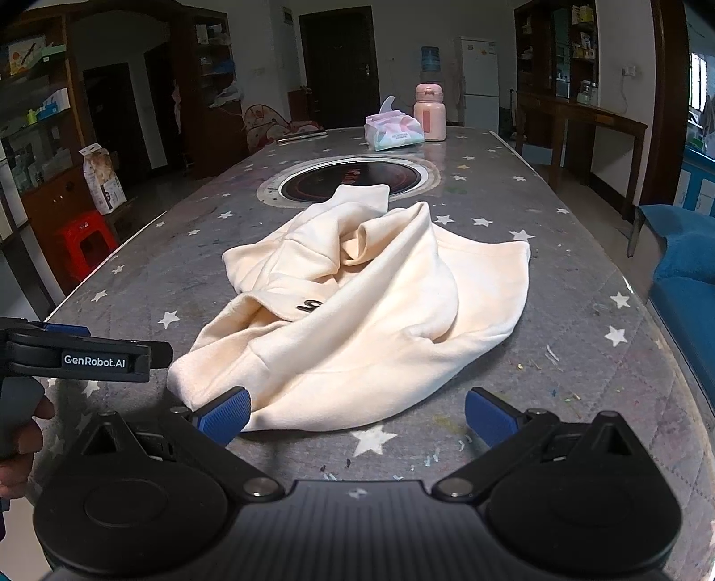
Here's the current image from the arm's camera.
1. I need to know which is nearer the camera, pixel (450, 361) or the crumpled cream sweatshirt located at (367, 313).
pixel (450, 361)
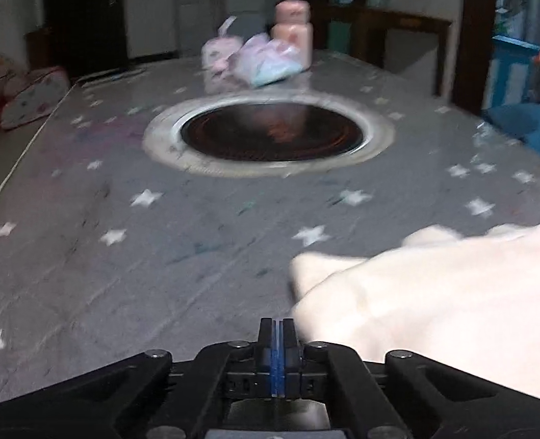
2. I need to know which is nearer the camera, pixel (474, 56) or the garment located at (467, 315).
garment located at (467, 315)
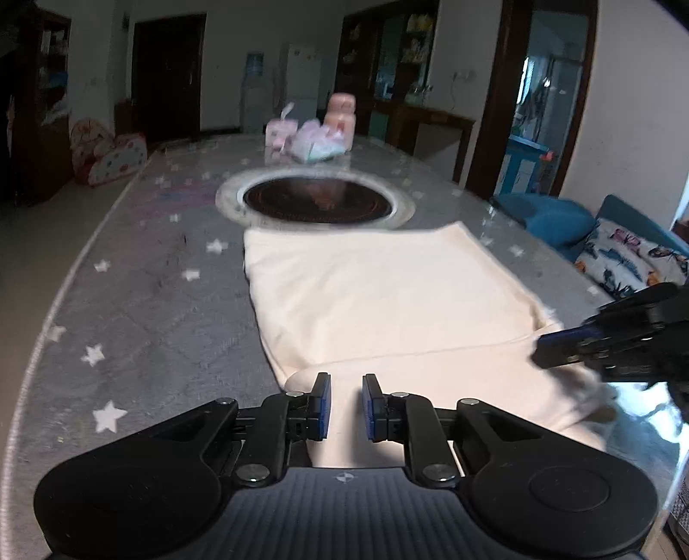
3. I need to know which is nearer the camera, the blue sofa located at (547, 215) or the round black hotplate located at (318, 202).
round black hotplate
